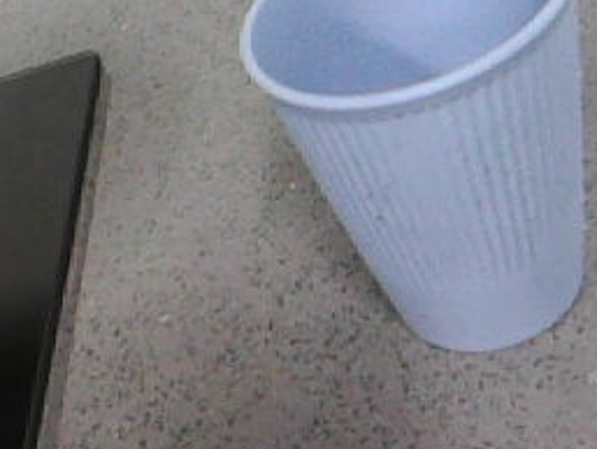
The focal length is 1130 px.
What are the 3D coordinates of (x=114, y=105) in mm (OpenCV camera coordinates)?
(-80, -51, 493)

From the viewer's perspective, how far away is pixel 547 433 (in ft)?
0.996

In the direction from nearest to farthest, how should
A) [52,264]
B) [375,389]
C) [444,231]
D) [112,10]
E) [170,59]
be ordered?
[444,231]
[375,389]
[52,264]
[170,59]
[112,10]

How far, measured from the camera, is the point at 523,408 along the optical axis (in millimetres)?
312

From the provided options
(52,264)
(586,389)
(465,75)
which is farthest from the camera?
(52,264)

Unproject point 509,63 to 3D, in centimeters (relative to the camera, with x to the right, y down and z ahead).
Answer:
(4.6, -3.5, 25.5)

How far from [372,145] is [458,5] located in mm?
74

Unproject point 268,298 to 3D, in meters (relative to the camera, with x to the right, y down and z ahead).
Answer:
(-0.010, 0.025, 0.376)

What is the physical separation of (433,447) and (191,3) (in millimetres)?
286

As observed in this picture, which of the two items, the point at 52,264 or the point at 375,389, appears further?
the point at 52,264

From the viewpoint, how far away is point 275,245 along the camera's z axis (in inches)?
15.49

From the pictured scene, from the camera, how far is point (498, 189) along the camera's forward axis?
0.279m

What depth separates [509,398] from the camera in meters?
0.316

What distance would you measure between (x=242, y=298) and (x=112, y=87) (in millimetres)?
164

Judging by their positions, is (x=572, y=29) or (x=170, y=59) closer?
(x=572, y=29)

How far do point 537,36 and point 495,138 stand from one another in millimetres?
25

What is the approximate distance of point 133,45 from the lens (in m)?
0.521

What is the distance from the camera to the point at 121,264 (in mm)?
414

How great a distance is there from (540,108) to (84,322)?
0.631 feet

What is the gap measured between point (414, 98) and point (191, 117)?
0.740 feet

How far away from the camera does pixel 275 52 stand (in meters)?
0.301

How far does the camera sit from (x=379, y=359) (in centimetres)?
34.1

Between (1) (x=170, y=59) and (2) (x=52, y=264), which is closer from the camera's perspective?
(2) (x=52, y=264)
